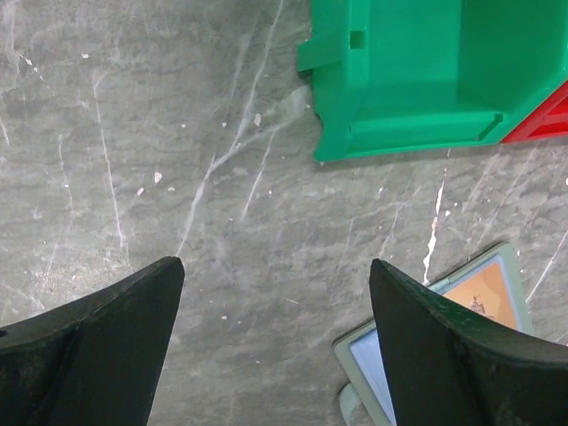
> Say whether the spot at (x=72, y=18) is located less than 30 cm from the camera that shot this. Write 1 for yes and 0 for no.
1
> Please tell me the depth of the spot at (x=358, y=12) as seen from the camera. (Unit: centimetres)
Around 15.4 cm
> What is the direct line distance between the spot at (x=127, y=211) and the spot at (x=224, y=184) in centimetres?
Around 5.8 cm
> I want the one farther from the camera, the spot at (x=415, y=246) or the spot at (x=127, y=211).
The spot at (x=415, y=246)
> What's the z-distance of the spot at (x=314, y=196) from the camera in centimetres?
Around 25.5 cm
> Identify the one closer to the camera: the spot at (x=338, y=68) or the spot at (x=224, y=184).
The spot at (x=338, y=68)
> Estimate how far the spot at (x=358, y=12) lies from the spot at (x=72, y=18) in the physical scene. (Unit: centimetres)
Around 14.5 cm
